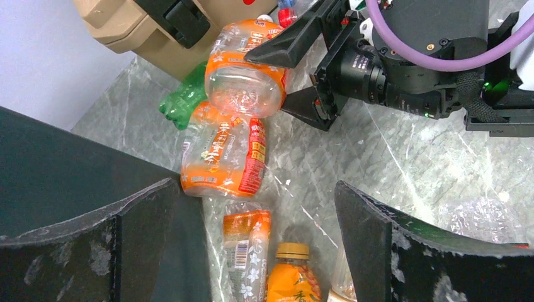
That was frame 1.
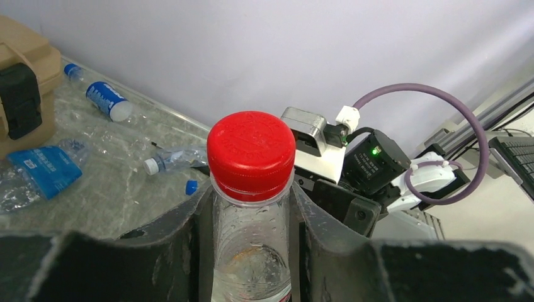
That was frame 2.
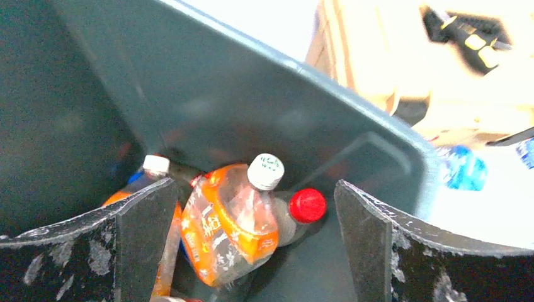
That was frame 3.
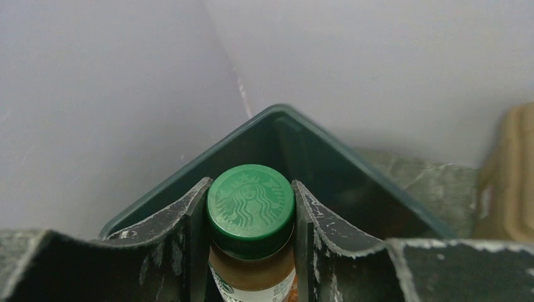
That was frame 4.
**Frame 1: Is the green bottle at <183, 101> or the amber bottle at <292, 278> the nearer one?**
The amber bottle.

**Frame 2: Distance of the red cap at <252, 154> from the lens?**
~3.8 in.

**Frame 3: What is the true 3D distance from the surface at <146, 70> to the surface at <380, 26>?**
~13.2 in.

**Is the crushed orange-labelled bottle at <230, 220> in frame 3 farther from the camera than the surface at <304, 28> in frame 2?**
No.

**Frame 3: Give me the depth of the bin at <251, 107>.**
~8.8 in.

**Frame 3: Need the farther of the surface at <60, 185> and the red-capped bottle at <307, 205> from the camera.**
The surface at <60, 185>.

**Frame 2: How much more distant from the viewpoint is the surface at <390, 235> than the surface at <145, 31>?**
~6.0 in.

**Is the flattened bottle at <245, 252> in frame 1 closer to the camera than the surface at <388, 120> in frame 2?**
Yes.

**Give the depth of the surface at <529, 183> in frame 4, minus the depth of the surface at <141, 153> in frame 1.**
-6.3 in.

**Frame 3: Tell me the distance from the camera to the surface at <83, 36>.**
~9.0 in.

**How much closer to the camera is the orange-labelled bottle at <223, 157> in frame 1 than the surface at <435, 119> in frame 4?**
5.9 in.

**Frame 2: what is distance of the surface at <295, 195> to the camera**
~4.6 in.

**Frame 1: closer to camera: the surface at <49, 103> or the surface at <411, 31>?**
The surface at <411, 31>.

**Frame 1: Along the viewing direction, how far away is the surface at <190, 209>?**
~15.4 in.

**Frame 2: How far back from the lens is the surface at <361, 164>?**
~11.7 in.

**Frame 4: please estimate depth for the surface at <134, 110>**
~15.7 in.

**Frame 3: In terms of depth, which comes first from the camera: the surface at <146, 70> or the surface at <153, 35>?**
The surface at <153, 35>.

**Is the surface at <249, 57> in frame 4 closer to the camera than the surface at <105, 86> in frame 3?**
No.

